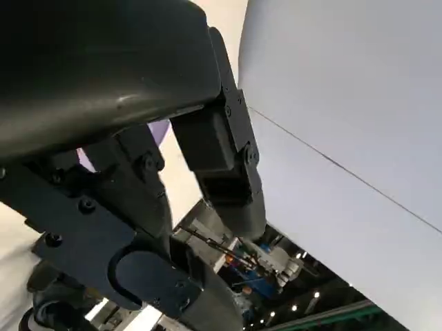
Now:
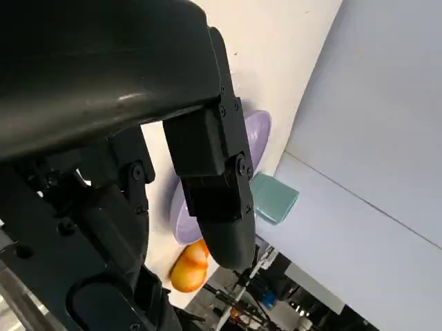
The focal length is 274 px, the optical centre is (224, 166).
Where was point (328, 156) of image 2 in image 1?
[279, 104]
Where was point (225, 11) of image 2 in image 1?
out of view
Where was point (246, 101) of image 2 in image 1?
hidden
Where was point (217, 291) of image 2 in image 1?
[208, 240]
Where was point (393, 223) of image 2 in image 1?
[347, 176]
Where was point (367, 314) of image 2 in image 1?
[329, 264]
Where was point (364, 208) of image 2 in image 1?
[318, 161]
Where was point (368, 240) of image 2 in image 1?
[325, 194]
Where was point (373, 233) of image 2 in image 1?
[329, 187]
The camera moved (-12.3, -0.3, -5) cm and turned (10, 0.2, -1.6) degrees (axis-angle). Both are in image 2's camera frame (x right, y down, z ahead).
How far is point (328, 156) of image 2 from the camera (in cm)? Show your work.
In image 1: (279, 104)
Lens distortion: small
Without the rotation = (279, 104) rotated by (-10, -0.2, 1.6) degrees = (278, 154)
Disparity in x = 278 - 328 = -50 px
Pixels from centre = 278 - 224 = 54 px
Depth = (focal length * move right - pixels from centre * move ahead) / disparity = (274 * (-12.3) - 54 * (-5)) / (-50) = (-3370.2 - (-270)) / (-50) = -3100.2 / (-50) = 62.0 cm
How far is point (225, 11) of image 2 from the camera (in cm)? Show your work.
In image 1: out of view, so can't triangulate
Estimated depth: about 21.6 cm
